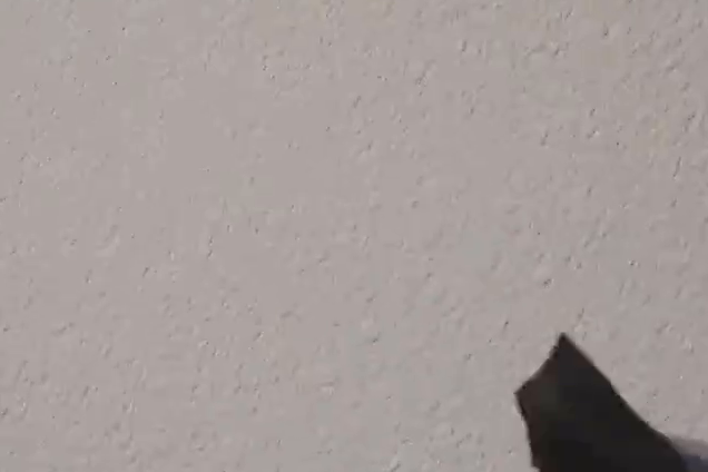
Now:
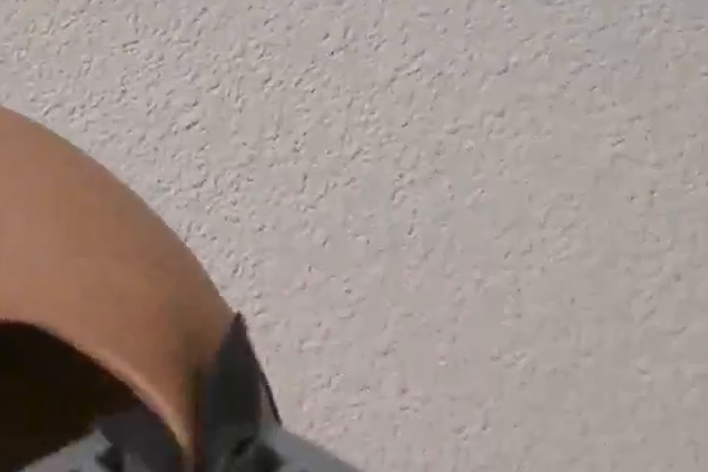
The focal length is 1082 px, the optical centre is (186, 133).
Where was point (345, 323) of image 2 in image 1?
out of view
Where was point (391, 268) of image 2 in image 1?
out of view
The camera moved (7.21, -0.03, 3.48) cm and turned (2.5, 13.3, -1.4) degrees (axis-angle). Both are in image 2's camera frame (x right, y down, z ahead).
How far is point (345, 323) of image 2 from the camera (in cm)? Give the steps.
In image 1: out of view, so can't triangulate
Depth by eye: about 30.9 cm
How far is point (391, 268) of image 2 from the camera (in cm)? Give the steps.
In image 1: out of view, so can't triangulate
Depth by eye: about 31.0 cm
